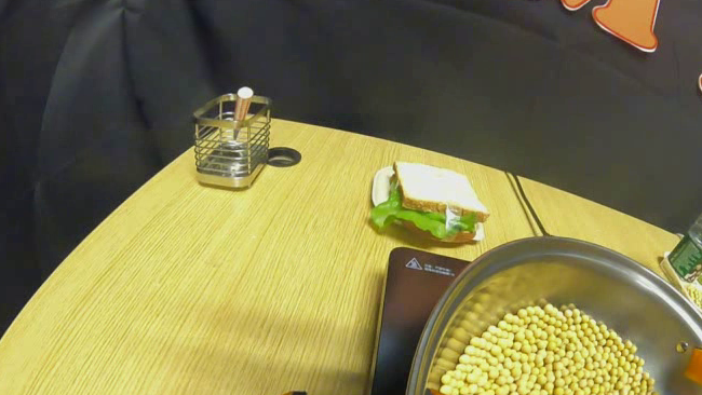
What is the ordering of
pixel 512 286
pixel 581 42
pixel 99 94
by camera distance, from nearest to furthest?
pixel 512 286 → pixel 581 42 → pixel 99 94

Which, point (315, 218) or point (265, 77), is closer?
point (315, 218)

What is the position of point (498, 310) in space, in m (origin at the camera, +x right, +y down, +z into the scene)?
(0.095, 0.079, 0.196)

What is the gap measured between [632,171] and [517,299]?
0.684m

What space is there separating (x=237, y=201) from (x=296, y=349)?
0.227 meters

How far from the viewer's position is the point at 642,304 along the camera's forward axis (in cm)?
18.3

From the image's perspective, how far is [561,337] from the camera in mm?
189

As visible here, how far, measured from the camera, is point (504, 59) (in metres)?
0.545

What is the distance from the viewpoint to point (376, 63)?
0.602 metres

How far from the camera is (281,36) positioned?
1.973ft

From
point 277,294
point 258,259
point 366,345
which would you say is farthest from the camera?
point 258,259

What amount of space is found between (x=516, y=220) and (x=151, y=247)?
1.572 feet

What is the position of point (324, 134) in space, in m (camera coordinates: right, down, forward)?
(-0.046, -0.129, 0.605)

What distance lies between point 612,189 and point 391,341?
739 mm

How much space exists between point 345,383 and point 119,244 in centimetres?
27.9

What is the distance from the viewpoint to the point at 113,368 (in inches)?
7.45

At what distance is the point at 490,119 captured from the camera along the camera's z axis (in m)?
0.623

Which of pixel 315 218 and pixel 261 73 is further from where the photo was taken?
pixel 261 73

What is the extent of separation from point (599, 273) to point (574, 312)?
0.039 m

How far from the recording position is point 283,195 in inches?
16.77

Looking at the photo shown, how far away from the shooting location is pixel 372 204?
0.438m

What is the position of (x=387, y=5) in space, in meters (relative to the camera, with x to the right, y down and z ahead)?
(0.062, -0.394, 0.527)

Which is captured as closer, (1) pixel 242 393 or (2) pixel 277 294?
(1) pixel 242 393
